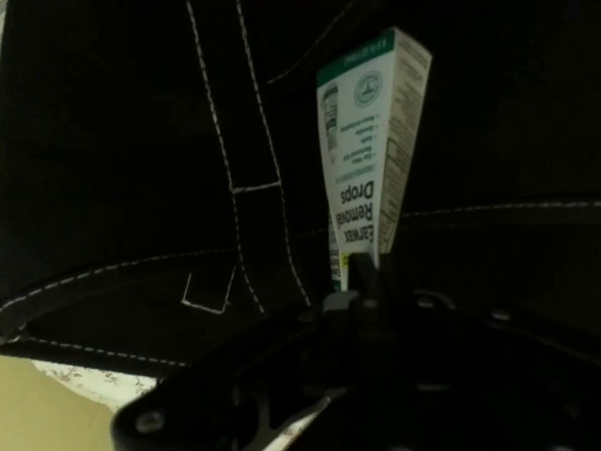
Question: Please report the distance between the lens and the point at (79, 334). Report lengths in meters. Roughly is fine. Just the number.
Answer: 0.22

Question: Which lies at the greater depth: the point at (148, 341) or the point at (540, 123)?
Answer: point at (148, 341)

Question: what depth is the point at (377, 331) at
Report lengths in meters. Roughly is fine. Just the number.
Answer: 0.11

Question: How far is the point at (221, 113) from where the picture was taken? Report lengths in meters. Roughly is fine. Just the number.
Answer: 0.24

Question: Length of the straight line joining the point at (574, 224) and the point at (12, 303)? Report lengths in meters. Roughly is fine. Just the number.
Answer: 0.23

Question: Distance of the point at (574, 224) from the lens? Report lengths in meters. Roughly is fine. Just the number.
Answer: 0.18

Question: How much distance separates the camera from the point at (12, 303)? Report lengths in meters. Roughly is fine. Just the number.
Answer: 0.19

